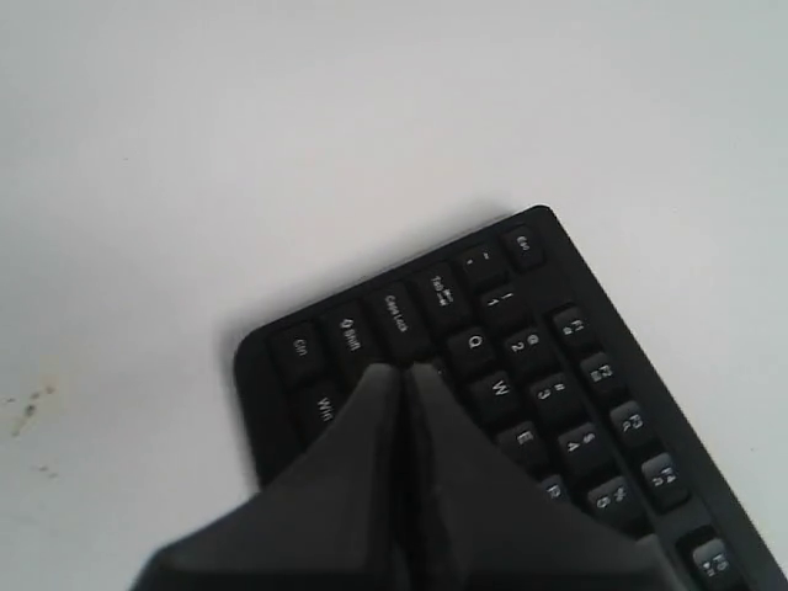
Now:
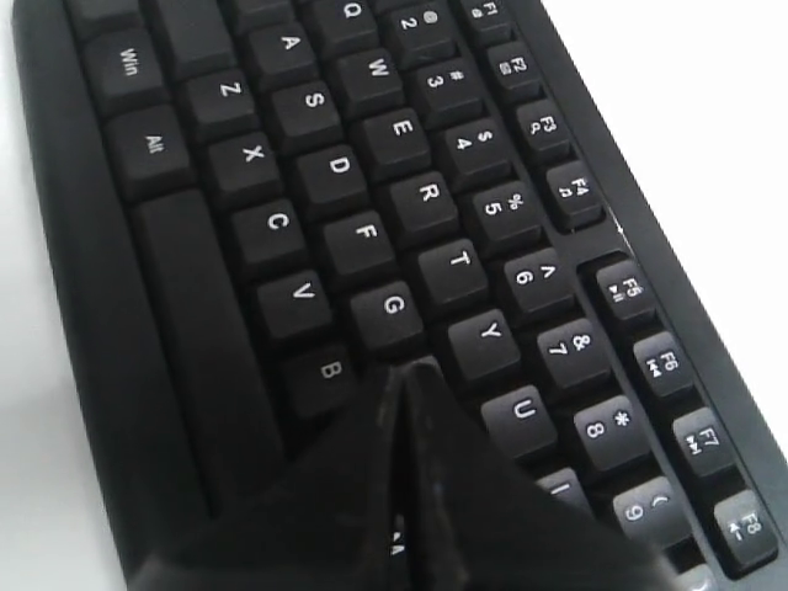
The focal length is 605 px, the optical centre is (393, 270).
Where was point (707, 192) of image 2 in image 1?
[773, 435]
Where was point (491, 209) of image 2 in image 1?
[606, 499]
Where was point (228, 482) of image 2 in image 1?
out of view
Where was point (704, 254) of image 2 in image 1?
[779, 492]
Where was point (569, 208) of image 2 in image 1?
[666, 493]
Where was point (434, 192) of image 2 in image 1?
[559, 489]
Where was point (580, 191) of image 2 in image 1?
[672, 476]
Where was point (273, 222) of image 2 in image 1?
hidden
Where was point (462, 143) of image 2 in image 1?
[574, 444]
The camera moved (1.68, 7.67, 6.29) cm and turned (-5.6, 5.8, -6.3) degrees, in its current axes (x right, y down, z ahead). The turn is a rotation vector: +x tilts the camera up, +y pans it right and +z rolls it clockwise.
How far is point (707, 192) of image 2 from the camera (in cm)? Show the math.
In image 1: (773, 435)
Lens distortion: small
With the camera's turn undone = (773, 435) rotated by (5.6, -5.8, 6.3) degrees = (670, 400)
Disparity in y = 400 − 192 = 208 px
Pixels from centre = 400 − 270 = 130 px
Depth = (focal length × move down − pixels from centre × move ahead) / disparity = (605 × 7.67 − 130 × 6.29) / 208 = (4640.35 − 817.7) / 208 = 3822.65 / 208 = 18.4 cm
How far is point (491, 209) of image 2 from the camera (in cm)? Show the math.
In image 1: (606, 499)
Lens distortion: small
With the camera's turn undone = (606, 499) rotated by (5.6, -5.8, 6.3) degrees = (512, 446)
Disparity in y = 446 − 209 = 237 px
Pixels from centre = 446 − 270 = 176 px
Depth = (focal length × move down − pixels from centre × move ahead) / disparity = (605 × 7.67 − 176 × 6.29) / 237 = (4640.35 − 1107.04) / 237 = 3533.31 / 237 = 14.9 cm
